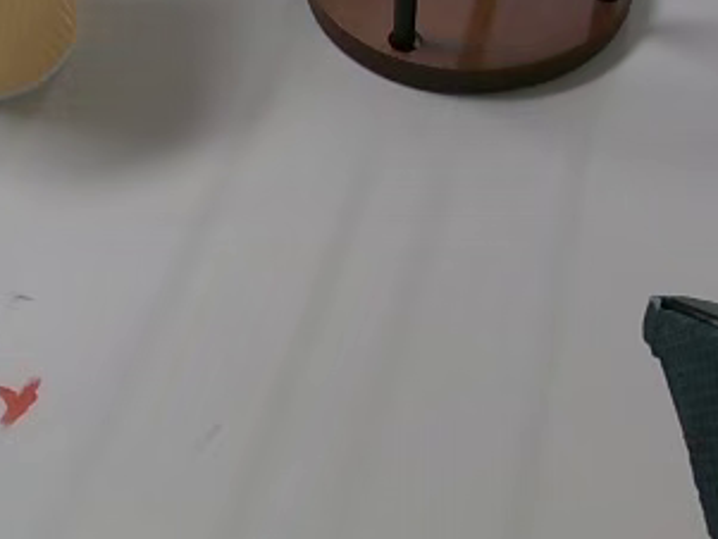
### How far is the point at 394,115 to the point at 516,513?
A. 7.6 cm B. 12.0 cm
B

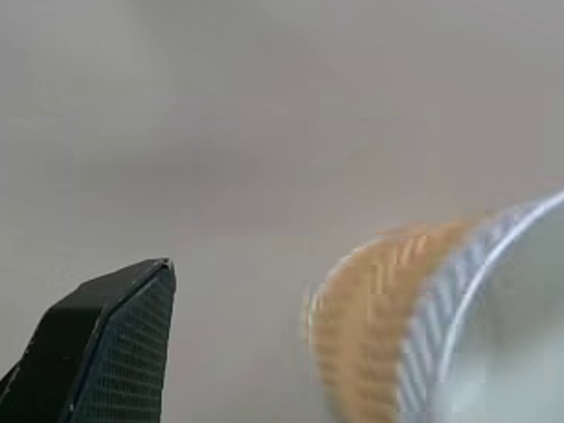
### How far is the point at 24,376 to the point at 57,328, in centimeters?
0.7 cm

